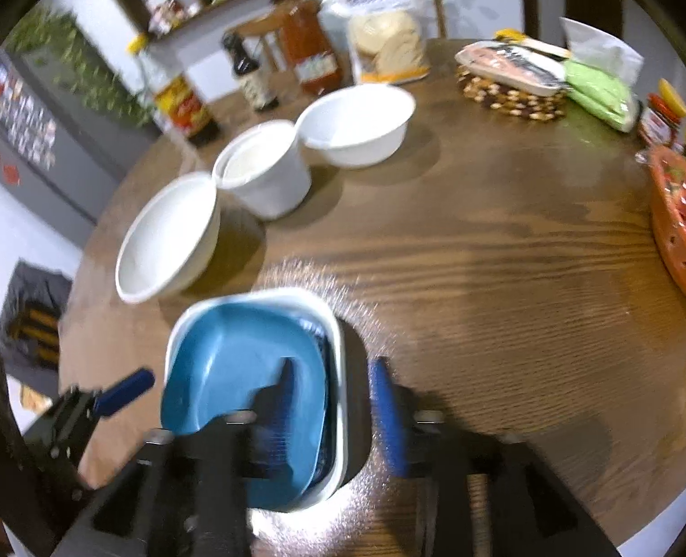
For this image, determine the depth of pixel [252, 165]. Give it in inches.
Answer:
9.8 in
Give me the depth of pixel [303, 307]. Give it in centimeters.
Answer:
18.3 cm
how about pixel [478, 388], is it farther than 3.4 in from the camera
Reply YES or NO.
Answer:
YES
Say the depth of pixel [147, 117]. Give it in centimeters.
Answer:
96.7 cm
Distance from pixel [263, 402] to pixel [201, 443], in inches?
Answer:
1.1 in
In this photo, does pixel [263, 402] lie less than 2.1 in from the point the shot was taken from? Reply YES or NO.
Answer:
NO
